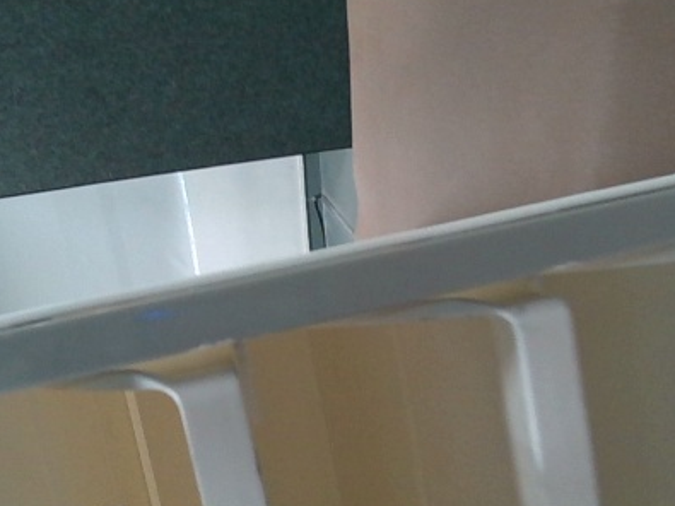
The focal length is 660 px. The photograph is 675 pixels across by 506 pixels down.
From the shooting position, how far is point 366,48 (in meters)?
0.514

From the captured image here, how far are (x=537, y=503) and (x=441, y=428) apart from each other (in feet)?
0.165

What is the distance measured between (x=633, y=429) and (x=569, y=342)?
8.6 centimetres

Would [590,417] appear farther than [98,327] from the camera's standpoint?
Yes

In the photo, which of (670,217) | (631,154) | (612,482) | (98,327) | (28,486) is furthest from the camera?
(631,154)

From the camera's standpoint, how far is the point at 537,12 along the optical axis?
29.2 centimetres

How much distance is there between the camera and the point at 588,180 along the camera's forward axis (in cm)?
27.2

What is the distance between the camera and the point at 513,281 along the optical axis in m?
0.133

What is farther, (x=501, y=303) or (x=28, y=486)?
(x=28, y=486)

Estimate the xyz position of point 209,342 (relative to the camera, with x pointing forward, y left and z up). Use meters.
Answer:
(0.112, 0.022, -0.015)

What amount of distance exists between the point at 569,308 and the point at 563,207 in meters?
0.021

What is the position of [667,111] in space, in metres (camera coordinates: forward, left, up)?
(0.226, -0.108, 0.046)

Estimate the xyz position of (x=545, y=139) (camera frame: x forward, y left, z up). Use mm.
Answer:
(299, -90, 49)

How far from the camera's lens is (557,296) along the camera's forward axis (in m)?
0.134

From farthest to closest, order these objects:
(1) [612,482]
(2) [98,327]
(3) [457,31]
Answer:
(3) [457,31]
(1) [612,482]
(2) [98,327]

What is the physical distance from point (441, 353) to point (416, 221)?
11.85 inches

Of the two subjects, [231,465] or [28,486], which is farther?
[28,486]

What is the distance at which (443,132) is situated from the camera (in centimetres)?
40.4

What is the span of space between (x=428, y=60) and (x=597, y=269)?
279 millimetres

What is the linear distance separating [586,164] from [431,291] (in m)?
0.177

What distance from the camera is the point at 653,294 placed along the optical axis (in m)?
0.179

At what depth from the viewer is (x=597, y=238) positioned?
0.419 ft

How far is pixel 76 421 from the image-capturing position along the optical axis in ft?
0.734
